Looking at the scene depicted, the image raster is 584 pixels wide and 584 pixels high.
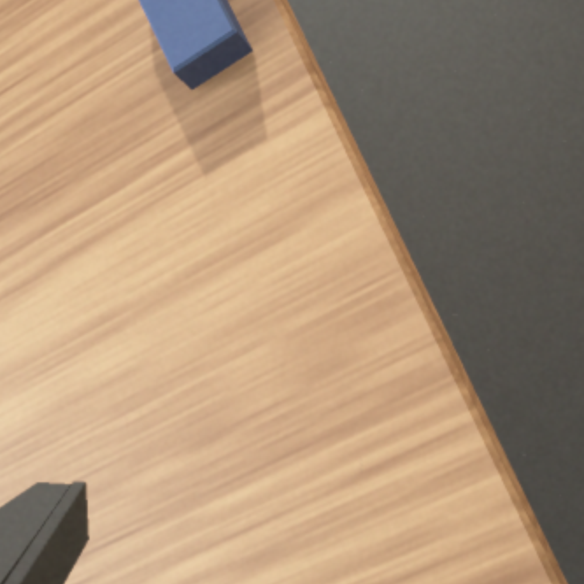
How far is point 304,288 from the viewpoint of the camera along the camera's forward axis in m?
0.263

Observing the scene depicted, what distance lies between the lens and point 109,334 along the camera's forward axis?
11.10 inches

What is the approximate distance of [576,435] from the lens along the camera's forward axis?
0.854 m

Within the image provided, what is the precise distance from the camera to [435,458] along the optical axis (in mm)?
242

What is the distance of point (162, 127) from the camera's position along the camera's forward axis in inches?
11.33

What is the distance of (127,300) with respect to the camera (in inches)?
11.10

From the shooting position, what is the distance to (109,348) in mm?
281

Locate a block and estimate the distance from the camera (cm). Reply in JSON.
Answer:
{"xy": [188, 9], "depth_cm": 27.2}
